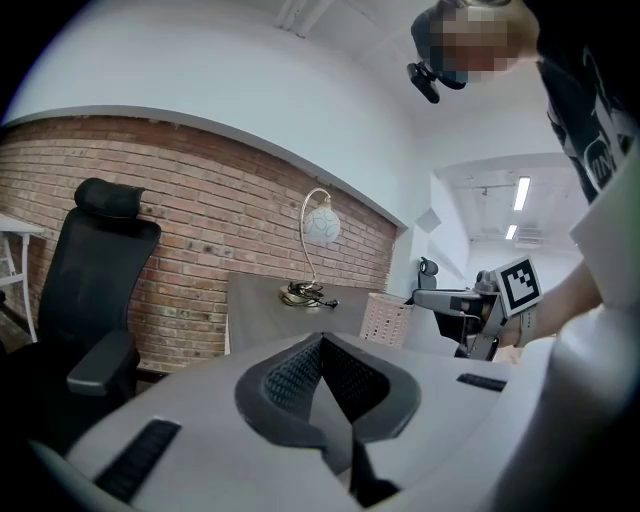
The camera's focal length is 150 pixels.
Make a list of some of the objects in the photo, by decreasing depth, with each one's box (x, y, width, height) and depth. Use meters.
- white table lamp: [279, 188, 61, 119]; 0.498 m
- black cable: [282, 282, 57, 27]; 0.494 m
- pink plastic basket: [360, 293, 53, 53]; 0.236 m

